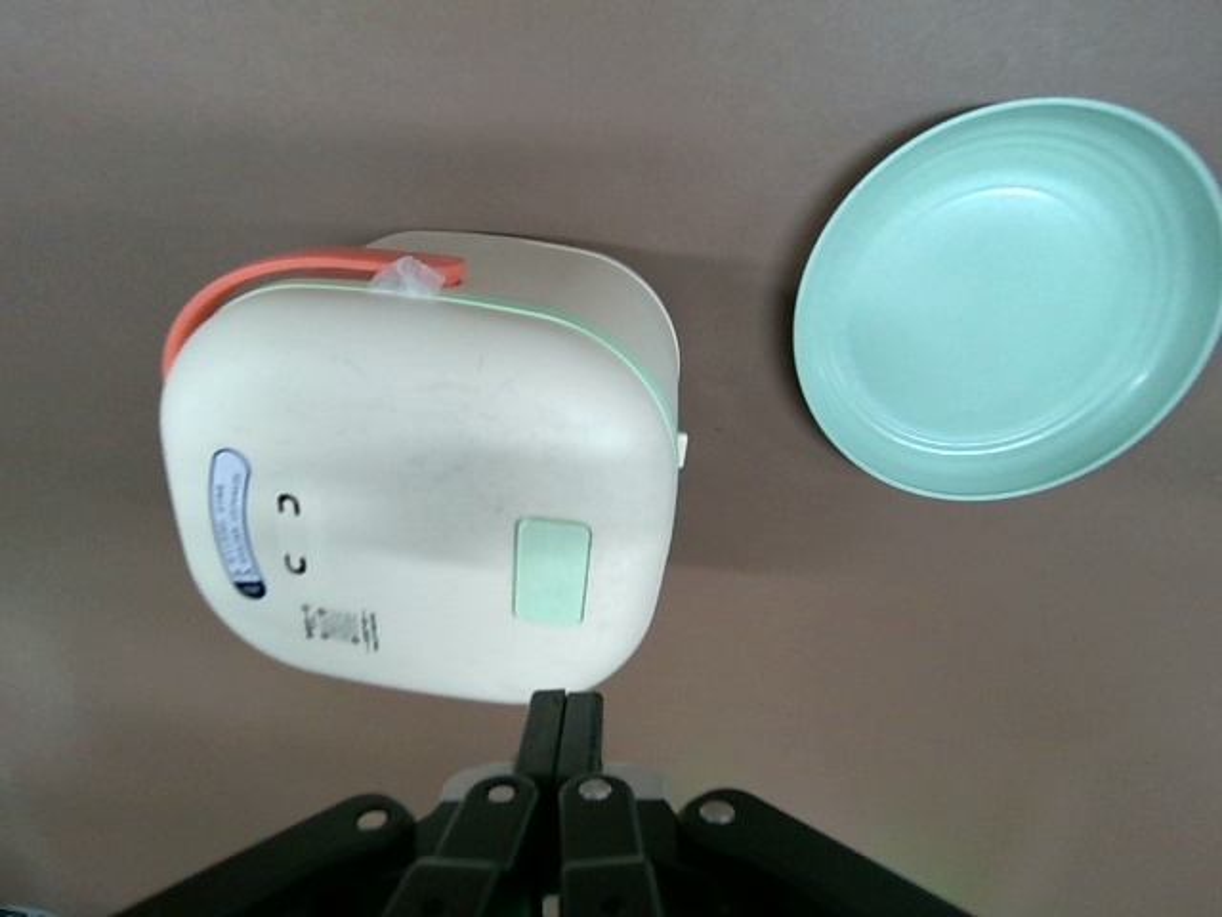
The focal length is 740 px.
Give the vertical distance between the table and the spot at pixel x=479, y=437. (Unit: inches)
Approx. 7.2 inches
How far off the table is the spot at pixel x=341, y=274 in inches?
Approx. 5.7 inches
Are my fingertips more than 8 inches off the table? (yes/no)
Yes
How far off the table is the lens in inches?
Approx. 15.4 inches
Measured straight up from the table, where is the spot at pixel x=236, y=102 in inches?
Approx. 0.0 inches
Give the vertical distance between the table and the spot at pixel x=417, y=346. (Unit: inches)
Approx. 6.9 inches
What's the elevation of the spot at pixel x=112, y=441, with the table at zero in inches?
Approx. 0.0 inches
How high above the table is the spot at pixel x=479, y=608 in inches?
Approx. 7.3 inches
